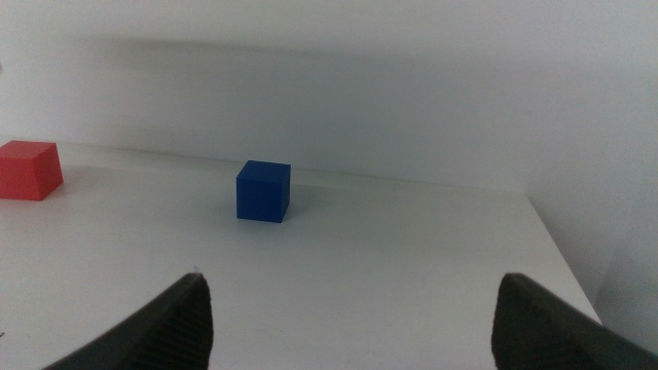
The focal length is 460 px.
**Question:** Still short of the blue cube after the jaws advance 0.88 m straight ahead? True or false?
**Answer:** False.

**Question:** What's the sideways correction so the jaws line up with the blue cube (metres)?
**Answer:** Left: 0.078 m.

